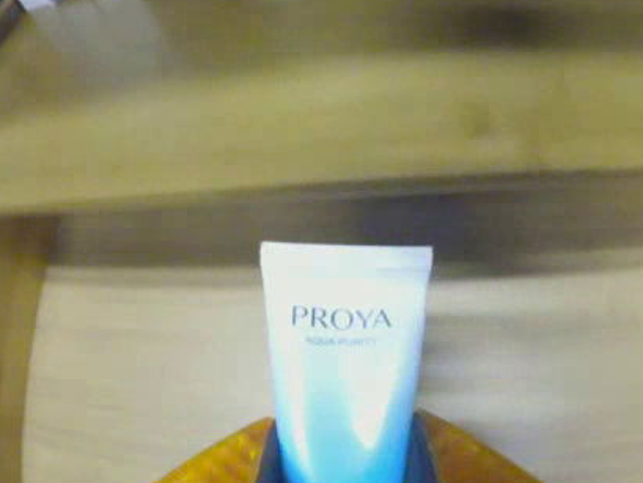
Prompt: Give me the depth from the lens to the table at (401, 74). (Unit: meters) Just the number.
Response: 0.198

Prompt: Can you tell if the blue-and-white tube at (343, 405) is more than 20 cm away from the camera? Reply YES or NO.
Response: NO

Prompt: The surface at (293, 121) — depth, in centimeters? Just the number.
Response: 19.6

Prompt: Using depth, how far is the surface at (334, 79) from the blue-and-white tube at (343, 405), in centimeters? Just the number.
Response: 14.9

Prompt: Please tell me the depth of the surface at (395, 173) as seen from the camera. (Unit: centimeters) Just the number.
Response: 17.6

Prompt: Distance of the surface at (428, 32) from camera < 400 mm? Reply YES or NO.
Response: YES

